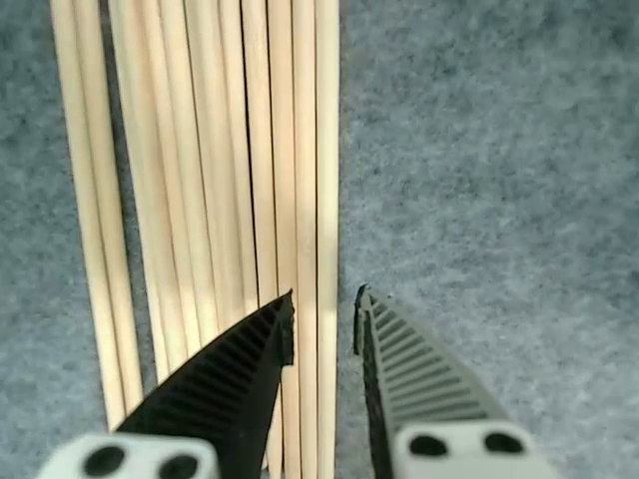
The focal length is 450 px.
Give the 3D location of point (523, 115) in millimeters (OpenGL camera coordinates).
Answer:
(52, 32, -115)

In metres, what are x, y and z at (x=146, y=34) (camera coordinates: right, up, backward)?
(-0.043, 0.051, -0.113)

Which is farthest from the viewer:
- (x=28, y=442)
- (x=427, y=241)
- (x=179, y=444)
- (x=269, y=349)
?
(x=28, y=442)

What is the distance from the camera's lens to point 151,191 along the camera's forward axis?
0.407 ft

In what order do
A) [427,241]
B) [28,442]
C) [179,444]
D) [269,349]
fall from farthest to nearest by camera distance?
[28,442] → [427,241] → [269,349] → [179,444]

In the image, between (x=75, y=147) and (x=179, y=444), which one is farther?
(x=75, y=147)

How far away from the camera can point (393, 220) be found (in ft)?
0.41

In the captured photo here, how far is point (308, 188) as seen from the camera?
0.396 ft

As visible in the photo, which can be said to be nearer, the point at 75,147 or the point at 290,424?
the point at 75,147

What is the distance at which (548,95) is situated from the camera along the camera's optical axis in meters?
0.11

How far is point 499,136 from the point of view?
0.12 m

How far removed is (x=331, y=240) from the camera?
12.6 cm

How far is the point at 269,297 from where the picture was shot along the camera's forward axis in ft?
0.44

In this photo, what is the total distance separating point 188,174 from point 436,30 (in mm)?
73

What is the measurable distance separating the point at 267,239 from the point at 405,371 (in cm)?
5.4

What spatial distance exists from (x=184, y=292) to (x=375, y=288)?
0.06m

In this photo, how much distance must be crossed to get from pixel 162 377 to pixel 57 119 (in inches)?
3.26

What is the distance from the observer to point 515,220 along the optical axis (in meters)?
0.12

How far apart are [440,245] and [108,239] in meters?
0.09

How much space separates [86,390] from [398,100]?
13.4 cm

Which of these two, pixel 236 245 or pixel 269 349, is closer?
pixel 269 349

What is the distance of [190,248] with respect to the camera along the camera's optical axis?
5.10 inches

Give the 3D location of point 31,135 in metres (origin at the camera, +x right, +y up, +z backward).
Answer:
(-0.078, 0.028, -0.122)
